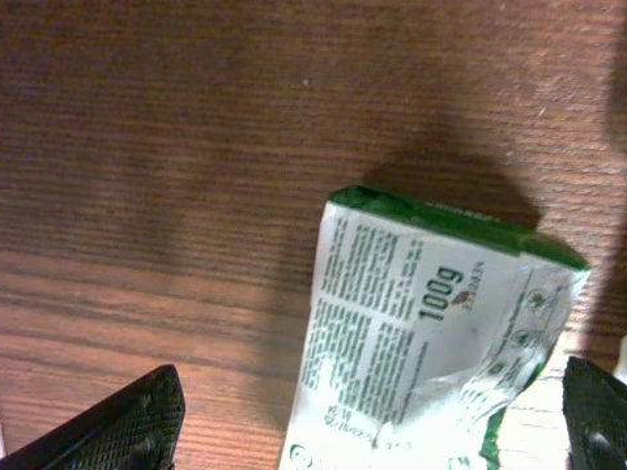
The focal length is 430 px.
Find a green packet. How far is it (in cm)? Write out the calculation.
Position in the image: (446, 287)
Edges: (308, 325), (542, 366)
Apparent size = √((542 - 308)² + (366 - 325)²) = 238 px
Actual size ≈ 4.8 cm
Distance = focal length · actual size / apparent size = 430 · 4.8 / 238 = 8.7 cm
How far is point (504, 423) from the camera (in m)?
0.123
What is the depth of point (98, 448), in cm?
6.7
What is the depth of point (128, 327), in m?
0.127
